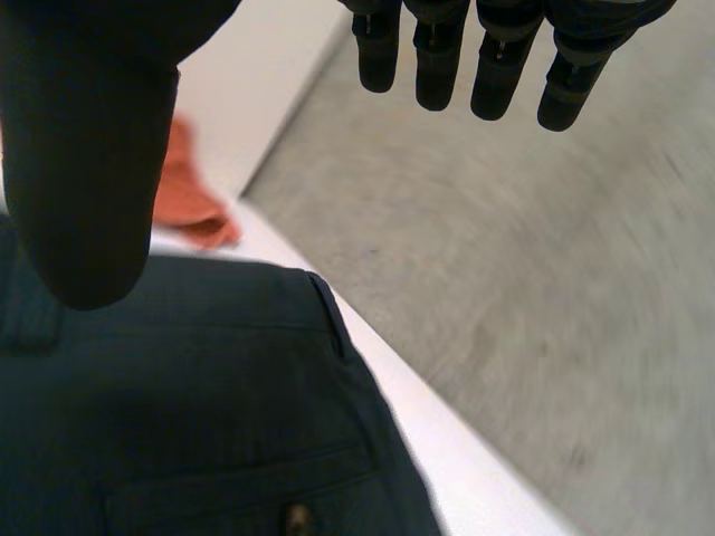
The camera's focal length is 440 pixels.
Q1. The orange cloth at x=190, y=201 is how far from the camera in cm?
A1. 61.4 cm

Q2. Which is the more distant of the spot at pixel x=685, y=109 and the spot at pixel x=331, y=106?
A2. the spot at pixel x=331, y=106

Q3. Please compare the spot at pixel x=302, y=257 and the spot at pixel x=501, y=306 and say which is nearer to the camera.
A3. the spot at pixel x=501, y=306

Q4. Which object, the spot at pixel x=445, y=232 or the spot at pixel x=286, y=68, has more distance to the camera?
A4. the spot at pixel x=286, y=68

Q5. Compute the depth of the spot at pixel x=393, y=140 in camera coordinates. Report lengths in cm.
A5. 77.7 cm

